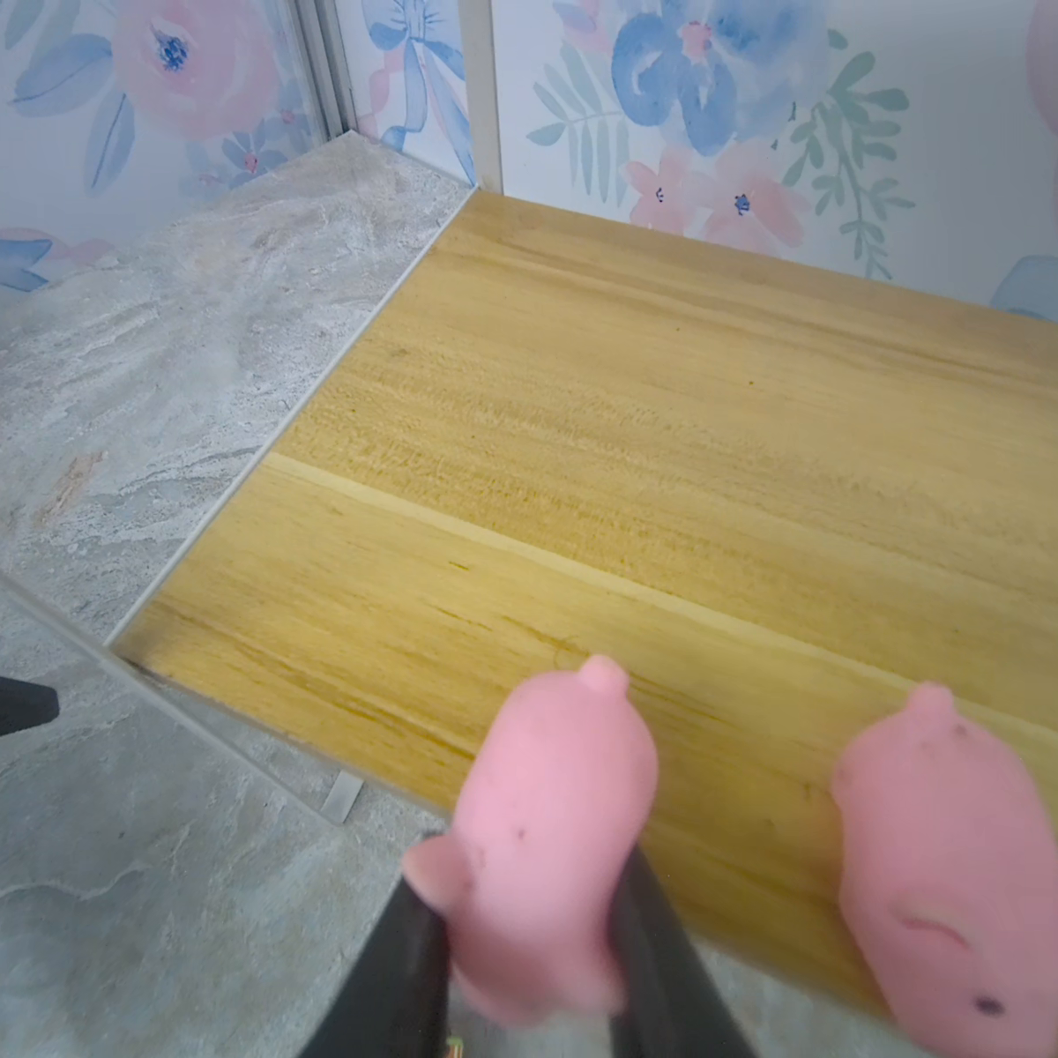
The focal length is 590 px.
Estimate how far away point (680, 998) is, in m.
0.061
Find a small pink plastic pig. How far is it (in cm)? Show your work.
Position in the image: (981, 942)
Opposite edges: (868, 963), (1048, 820)
Span in the image = sqrt((1048 - 868)**2 + (963 - 820)**2) = 230 px
True span ~ 3.5 cm
Distance from the camera = focal length * true span / span in the image = 590 * 3.5 / 230 = 9.0 cm
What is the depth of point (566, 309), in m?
0.195
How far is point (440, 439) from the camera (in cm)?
16.5
